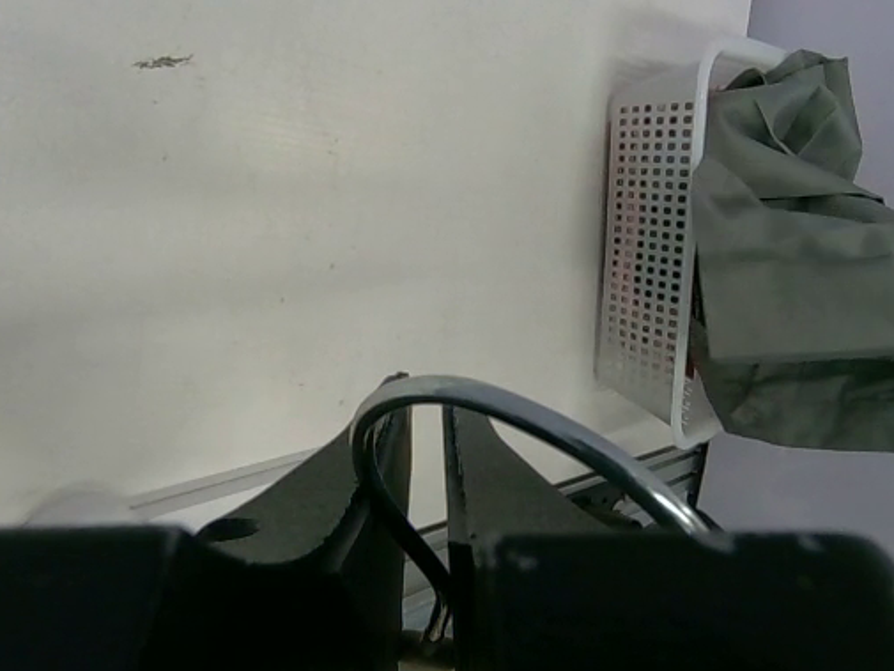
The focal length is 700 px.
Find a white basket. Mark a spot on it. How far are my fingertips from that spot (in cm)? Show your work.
Where the fingertips would meet: at (431, 392), depth ~ 14.9 cm
White basket: at (657, 117), depth ~ 59.0 cm
Ahead = object depth - fingertip depth = 59.0 - 14.9 = 44.1 cm
Right of the fingertips ~ 17.8 cm
Down from the fingertips ~ -18.3 cm
Straight-line distance = sqrt(ahead**2 + right**2 + down**2) = sqrt(44.1**2 + 17.8**2 + (-18.3)**2) = 51.0 cm
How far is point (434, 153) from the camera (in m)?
0.477
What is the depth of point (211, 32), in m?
0.347
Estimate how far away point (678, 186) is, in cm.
57.2
